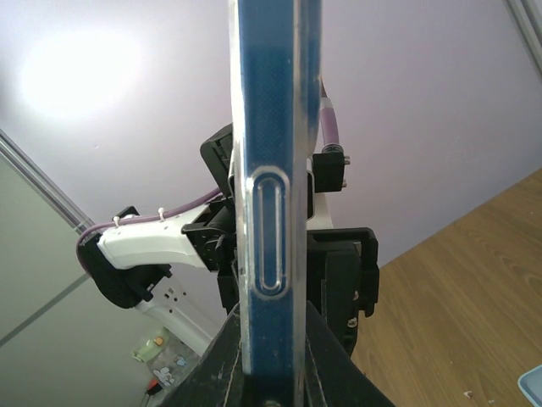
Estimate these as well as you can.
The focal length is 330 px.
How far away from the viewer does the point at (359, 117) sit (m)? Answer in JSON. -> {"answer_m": 0.713}
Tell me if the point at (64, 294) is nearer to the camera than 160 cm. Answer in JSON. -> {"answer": true}
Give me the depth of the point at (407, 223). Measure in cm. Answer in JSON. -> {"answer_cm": 78.2}
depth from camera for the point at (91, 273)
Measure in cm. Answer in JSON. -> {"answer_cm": 44.7}
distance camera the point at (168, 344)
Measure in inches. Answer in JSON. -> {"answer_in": 33.0}
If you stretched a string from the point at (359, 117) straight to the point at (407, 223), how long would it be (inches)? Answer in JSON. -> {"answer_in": 10.9}
